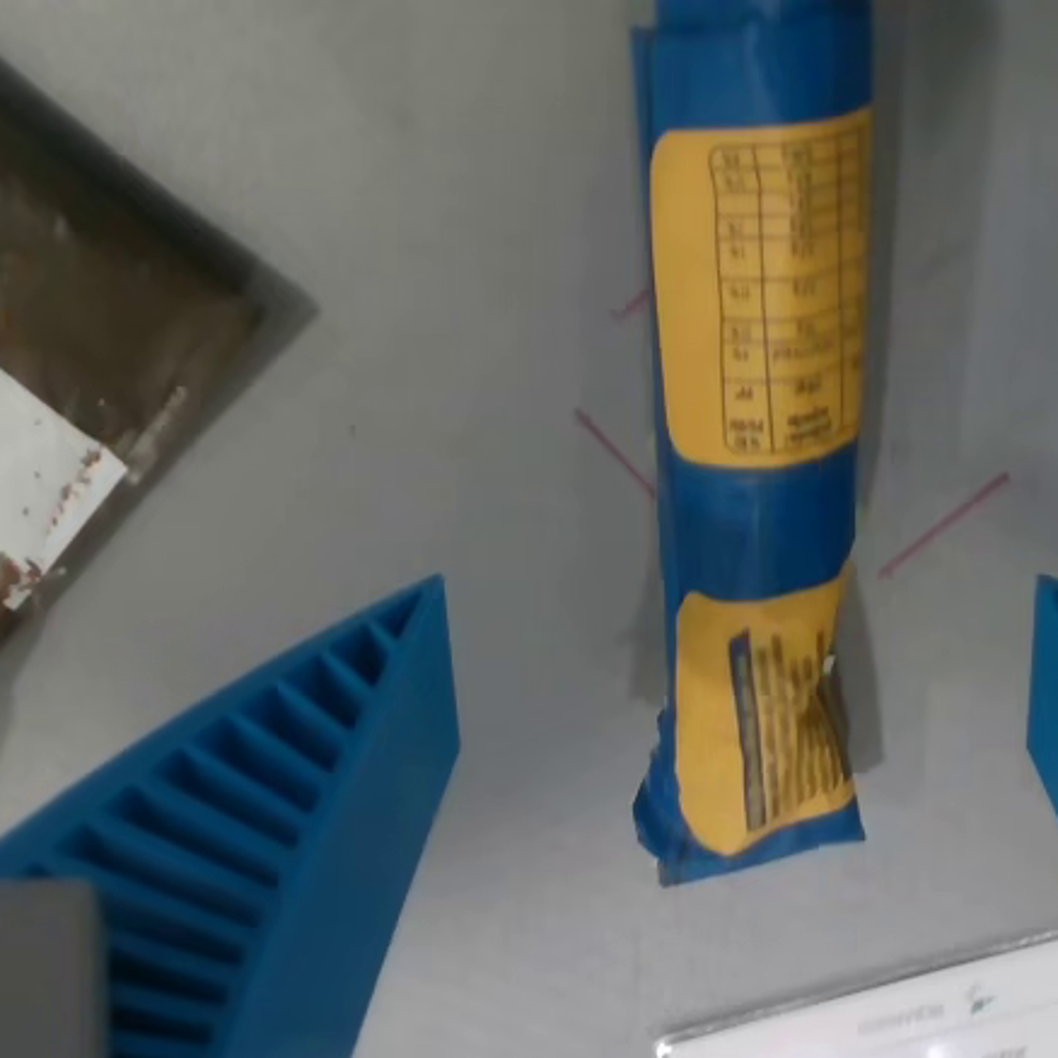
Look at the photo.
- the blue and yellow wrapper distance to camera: 201 mm.
